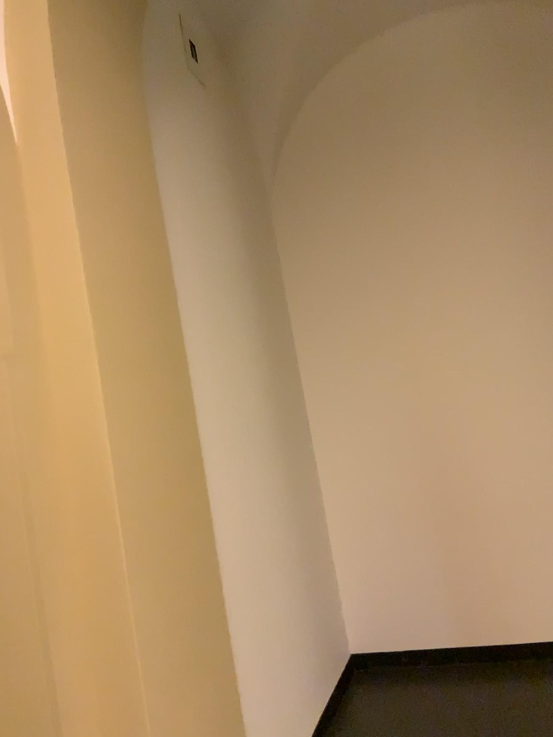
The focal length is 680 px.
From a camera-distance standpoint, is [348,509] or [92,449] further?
[348,509]

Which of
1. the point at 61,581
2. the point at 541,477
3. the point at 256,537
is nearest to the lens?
the point at 61,581

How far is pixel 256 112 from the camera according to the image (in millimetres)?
3965

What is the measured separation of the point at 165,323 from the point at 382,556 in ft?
8.20

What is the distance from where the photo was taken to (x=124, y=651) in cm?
162

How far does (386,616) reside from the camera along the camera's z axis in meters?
3.95

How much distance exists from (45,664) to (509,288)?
10.3ft

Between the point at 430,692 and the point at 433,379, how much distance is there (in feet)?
5.40

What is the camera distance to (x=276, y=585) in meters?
3.04

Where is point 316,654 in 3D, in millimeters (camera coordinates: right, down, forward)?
(202, 1433, 3431)

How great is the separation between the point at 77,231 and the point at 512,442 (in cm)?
289

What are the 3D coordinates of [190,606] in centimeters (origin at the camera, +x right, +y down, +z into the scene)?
(-24, 66, 189)

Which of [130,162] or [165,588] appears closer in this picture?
[165,588]

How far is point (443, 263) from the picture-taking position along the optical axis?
3.93 metres

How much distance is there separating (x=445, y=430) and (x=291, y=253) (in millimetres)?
1411

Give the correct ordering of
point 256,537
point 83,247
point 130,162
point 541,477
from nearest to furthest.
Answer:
point 83,247 < point 130,162 < point 256,537 < point 541,477

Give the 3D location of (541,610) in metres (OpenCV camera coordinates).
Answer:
(1.44, 1.32, 3.73)

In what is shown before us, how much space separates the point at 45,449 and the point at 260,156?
2.91m

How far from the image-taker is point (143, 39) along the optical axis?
7.36 feet

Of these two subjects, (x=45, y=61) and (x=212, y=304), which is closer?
(x=45, y=61)

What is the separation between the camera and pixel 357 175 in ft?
13.4

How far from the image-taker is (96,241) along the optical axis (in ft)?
5.77

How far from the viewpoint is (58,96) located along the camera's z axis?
1.74m
